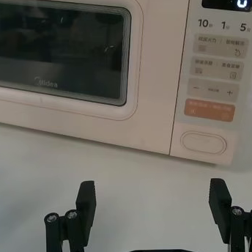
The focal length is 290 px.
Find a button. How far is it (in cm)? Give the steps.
Location: (203, 142)
Endpoints: (181, 139), (225, 146)
Size in pixels = sqrt((225 - 181)**2 + (146 - 139)**2) = 45 px
Actual size ~ 5.6 cm
Distance = focal length * actual size / size in pixels = 290 * 5.6 / 45 = 36.1 cm
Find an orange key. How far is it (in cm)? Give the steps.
Location: (209, 110)
Endpoints: (184, 106), (233, 113)
Size in pixels = sqrt((233 - 184)**2 + (113 - 106)**2) = 49 px
Actual size ~ 5.8 cm
Distance = focal length * actual size / size in pixels = 290 * 5.8 / 49 = 34.3 cm
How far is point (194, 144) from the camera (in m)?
0.367
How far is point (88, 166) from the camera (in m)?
0.370
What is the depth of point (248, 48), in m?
0.310
